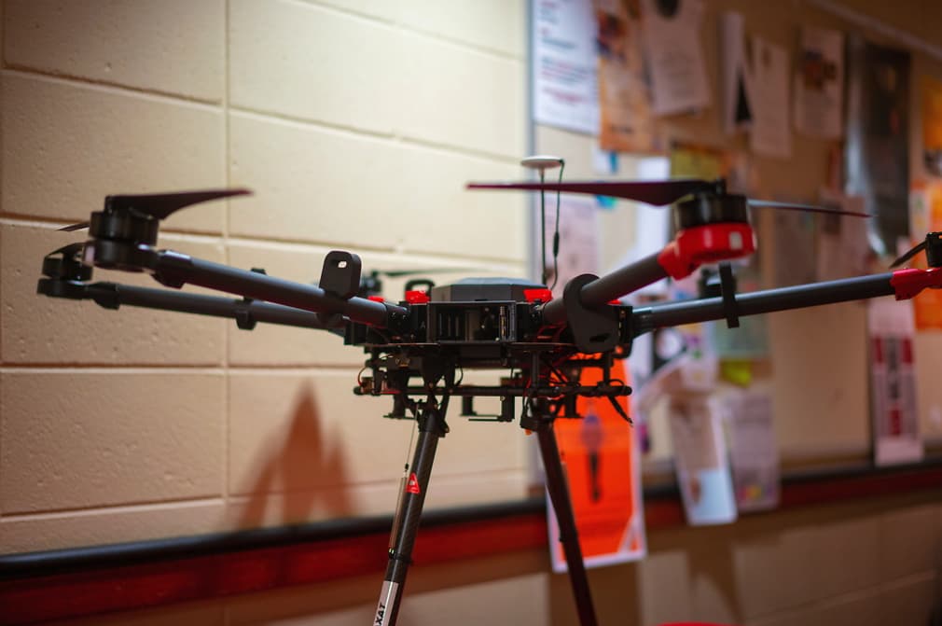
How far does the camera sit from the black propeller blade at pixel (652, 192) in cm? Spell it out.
one hundred fifty-one centimetres
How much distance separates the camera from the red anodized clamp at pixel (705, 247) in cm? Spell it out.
one hundred forty-two centimetres
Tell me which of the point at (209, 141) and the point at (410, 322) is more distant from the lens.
the point at (209, 141)
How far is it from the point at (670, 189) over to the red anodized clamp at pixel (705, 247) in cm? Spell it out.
eleven centimetres
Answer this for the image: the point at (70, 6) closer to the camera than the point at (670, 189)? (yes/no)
no
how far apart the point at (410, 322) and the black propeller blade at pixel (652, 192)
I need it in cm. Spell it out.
forty-three centimetres
